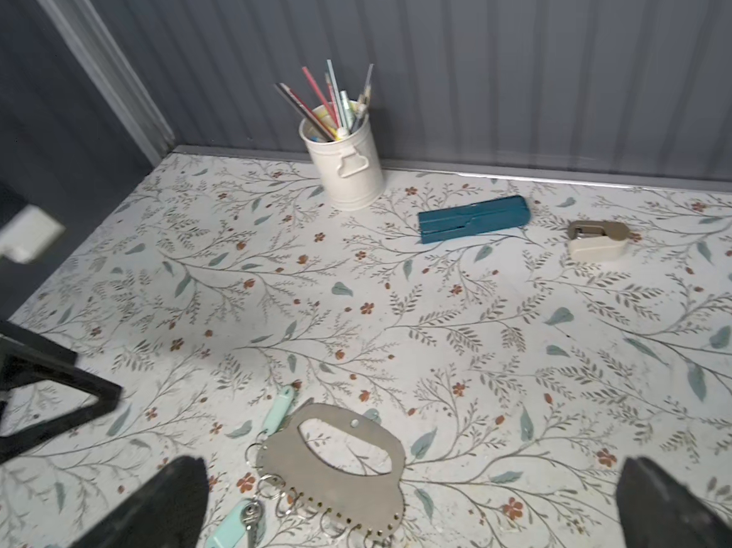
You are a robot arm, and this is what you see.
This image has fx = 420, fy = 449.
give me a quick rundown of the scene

A table with a floral-patterned surface against a dark grey ridged wall. At the back there's a white pot of pencils, a long teal object that looks like a stapler, and a small beige and brown item. Nearer the camera is a flat grey plate with metal rings and light teal tags, with dark gripper parts at the edges.

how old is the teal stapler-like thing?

Can't tell its age from a photo.

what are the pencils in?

They're standing in a white pot with a small handle, near the back of the table.

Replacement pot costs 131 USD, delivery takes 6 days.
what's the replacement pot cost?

131 USD

Which way is the point near x=279, y=410 from the fingertips, left or right, and how far? (in cm) Tell me briefly.

Probably 13.5 cm to the left.

Estimate how far from the lens the point near x=279, y=410 is. (in cm) Answer in a sentence.

It's roughly 43.6 cm from the lens.

